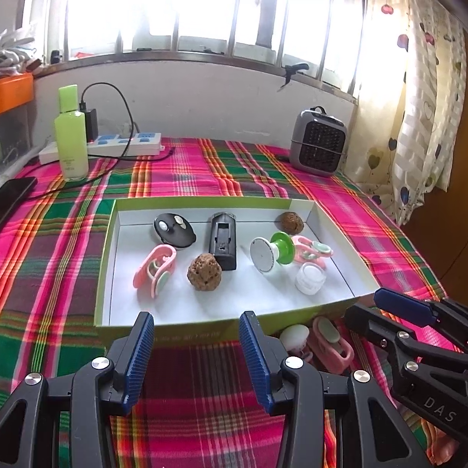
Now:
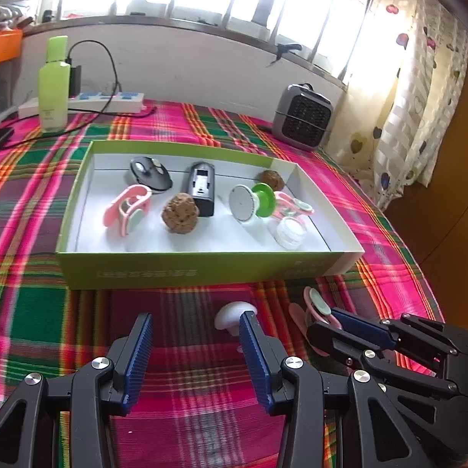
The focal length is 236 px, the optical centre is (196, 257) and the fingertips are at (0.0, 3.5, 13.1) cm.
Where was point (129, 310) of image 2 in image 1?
[162, 367]
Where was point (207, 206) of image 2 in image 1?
[229, 262]
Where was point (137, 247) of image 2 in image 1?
[166, 305]
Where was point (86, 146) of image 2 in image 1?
[109, 198]
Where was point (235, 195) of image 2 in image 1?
[256, 247]
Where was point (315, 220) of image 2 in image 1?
[335, 260]
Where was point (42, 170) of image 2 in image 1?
[70, 226]
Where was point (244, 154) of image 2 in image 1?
[263, 198]
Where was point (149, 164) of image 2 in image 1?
[171, 221]
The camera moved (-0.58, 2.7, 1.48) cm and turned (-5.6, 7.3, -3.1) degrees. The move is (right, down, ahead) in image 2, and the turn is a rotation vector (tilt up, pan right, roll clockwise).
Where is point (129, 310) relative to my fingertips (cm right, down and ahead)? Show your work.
Same point in image 1: (162, 367)
Lens distortion: too large to triangulate
Estimated depth ≈ 13.7 cm
Right of the camera ≈ -4.0 cm
Down from the camera ≈ 3.2 cm
Offset = (right, down, depth) - fingertips = (-4.0, 3.2, 13.7) - (0.0, 3.5, 13.1) = (-4.0, -0.3, 0.6) cm
Is that point where the fingertips would close? maybe
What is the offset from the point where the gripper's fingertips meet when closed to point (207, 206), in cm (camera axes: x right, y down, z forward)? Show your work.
Same point in image 1: (229, 262)
Lens distortion: small
Without the rotation = (229, 262) rotated by (5.6, -7.3, 3.1) degrees = (199, 240)
Disparity in y = 240 - 206 = 34 px
Pixels from centre = 240 - 257 = -17 px
Depth = (focal length · move down - pixels from centre · move ahead) / disparity = (236 · 2.7 - (-17) · 1.48) / 34 = (637.2 - (-25.16)) / 34 = 662.36 / 34 = 19.5 cm
Right of the camera = (x - centre x) · depth / focal length = (207 - 196) · 19.5 / 236 = 0.9 cm
Down from the camera = (y - centre y) · depth / focal length = (206 - 257) · 19.5 / 236 = -4.2 cm
Offset = (right, down, depth) - fingertips = (0.9, -4.2, 19.5) - (0.0, 3.5, 13.1) = (0.9, -7.7, 6.4) cm
Is that point where the fingertips would close? no
